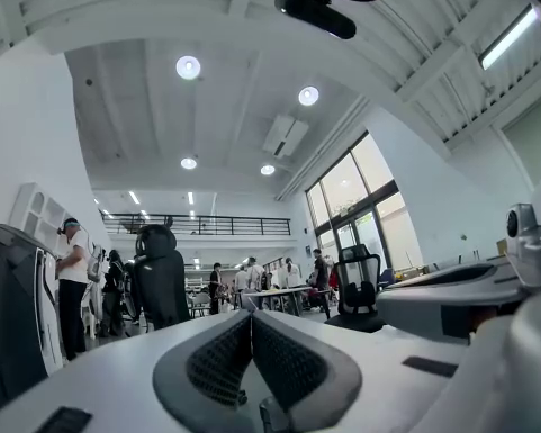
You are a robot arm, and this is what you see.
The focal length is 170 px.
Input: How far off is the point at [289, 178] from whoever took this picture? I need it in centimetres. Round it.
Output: The point at [289, 178] sits about 711 cm away.
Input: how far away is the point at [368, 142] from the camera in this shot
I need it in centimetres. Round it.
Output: Close to 459 cm.
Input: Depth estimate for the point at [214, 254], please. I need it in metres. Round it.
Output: Somewhere near 6.13 m.
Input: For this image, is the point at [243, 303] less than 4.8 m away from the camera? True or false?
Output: true
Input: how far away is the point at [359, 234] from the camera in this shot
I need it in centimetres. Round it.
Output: About 480 cm from the camera.
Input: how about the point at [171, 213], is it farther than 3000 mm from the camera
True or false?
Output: true
